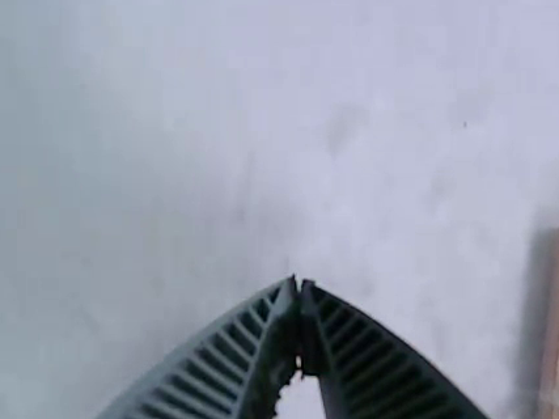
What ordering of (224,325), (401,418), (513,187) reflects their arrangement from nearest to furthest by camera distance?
(401,418)
(224,325)
(513,187)

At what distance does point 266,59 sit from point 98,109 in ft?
0.153

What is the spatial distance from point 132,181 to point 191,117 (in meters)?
0.023

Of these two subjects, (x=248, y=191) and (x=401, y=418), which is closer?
(x=401, y=418)

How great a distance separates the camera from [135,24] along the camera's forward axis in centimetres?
16.3

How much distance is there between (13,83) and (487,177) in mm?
129

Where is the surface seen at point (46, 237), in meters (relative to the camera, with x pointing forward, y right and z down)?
(0.161, -0.061, 0.007)

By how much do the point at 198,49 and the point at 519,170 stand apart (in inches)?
3.61

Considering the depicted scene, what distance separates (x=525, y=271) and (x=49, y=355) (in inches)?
4.91

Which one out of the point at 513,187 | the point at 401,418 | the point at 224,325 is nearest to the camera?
the point at 401,418

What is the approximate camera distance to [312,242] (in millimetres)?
155

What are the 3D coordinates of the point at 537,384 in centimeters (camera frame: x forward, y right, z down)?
(14.7, 6.6, 4.5)

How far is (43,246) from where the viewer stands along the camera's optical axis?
16.1cm

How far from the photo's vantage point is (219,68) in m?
0.160

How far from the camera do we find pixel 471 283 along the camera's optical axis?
5.92 inches

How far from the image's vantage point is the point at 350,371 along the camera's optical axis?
9.8 centimetres

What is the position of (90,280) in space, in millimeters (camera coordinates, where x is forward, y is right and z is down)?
(159, -49, 18)

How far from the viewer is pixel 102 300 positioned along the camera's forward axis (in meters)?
0.159

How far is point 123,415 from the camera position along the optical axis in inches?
3.52

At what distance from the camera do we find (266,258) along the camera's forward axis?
0.156 meters

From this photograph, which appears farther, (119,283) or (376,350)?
(119,283)

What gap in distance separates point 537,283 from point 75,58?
0.446 feet
